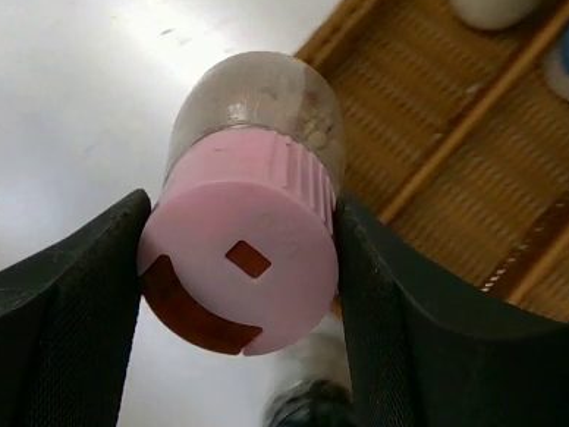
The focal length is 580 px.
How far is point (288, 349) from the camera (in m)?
0.399
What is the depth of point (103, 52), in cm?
42.9
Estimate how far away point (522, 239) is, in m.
0.380
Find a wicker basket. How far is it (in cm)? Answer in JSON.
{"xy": [512, 184], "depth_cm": 38.6}
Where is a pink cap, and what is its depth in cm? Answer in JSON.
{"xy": [236, 258], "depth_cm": 12.8}
